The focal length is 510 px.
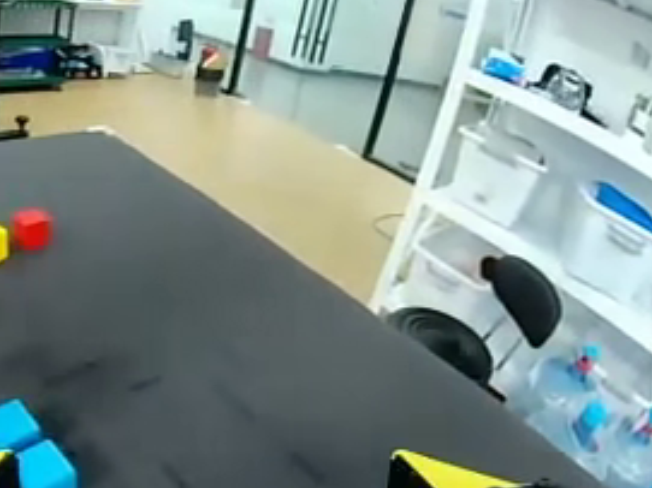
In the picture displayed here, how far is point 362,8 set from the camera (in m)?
3.361

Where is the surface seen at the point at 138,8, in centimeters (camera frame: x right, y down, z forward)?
(-157.0, -215.4, 398.4)

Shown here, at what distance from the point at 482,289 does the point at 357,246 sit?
95.3 centimetres

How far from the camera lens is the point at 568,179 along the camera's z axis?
5.532 ft

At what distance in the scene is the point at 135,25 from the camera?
4.078 m

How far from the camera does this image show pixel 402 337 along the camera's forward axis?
1.695 feet

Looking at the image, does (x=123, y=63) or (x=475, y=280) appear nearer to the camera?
(x=475, y=280)

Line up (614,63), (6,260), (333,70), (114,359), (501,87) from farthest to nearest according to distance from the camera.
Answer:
(333,70) → (614,63) → (501,87) → (6,260) → (114,359)

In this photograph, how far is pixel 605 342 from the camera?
5.071 ft

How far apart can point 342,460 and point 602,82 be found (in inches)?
69.03

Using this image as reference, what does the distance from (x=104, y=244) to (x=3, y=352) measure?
194mm

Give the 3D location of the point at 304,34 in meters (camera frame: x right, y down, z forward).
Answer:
(-0.112, -1.610, 3.692)

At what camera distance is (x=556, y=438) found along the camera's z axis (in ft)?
3.370

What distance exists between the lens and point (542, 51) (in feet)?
5.536

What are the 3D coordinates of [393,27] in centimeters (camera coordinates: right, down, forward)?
(51.5, -148.7, 328.5)

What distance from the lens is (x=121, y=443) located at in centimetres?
29.9

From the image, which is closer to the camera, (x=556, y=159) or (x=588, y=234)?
(x=588, y=234)

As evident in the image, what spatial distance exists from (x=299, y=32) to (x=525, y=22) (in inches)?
93.45

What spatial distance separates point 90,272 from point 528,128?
1725 millimetres

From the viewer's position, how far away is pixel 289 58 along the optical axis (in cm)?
382.6

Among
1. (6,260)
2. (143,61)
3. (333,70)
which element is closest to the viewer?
(6,260)

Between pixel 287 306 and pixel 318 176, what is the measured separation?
2.637 meters

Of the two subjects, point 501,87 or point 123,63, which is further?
point 123,63
